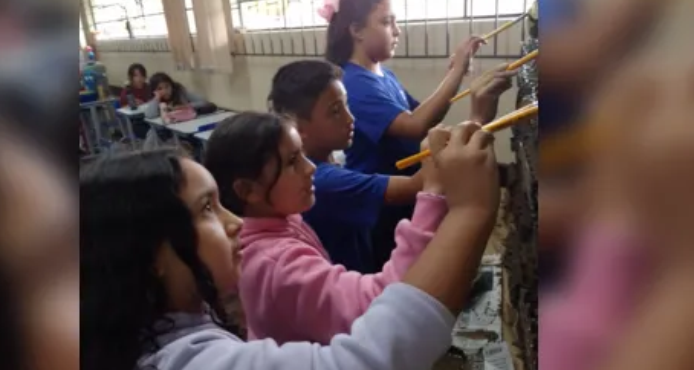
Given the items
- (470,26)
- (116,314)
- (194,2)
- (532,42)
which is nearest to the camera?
(116,314)

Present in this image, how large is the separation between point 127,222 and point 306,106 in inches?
12.8

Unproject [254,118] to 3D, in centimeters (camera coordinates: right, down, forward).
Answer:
(-11, -8, 50)

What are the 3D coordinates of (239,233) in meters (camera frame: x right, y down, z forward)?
(-0.11, 0.05, 0.45)

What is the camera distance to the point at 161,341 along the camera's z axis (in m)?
0.36

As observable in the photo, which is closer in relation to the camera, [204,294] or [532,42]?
[204,294]

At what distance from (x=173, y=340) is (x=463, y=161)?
0.28 metres

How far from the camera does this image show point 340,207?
1.89 feet

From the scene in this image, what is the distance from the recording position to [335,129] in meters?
0.62

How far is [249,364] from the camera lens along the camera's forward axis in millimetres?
328

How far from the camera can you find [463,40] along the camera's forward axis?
0.80m

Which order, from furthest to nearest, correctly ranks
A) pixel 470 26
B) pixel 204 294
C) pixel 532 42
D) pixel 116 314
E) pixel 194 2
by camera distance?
pixel 470 26 > pixel 532 42 > pixel 194 2 > pixel 204 294 > pixel 116 314

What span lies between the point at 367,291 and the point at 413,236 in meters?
0.07

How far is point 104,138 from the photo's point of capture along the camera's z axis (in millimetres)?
301

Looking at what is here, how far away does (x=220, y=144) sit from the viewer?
482 mm

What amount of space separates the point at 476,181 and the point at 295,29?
1.41ft

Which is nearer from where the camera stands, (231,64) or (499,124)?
(499,124)

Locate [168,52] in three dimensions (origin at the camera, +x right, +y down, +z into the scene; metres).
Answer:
(-0.19, -0.14, 0.47)

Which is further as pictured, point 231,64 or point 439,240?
point 231,64

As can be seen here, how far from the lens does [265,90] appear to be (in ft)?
2.08

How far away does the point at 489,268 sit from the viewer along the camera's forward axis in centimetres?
56

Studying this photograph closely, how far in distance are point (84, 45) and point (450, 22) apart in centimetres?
69

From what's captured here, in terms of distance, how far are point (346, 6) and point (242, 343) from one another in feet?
1.61
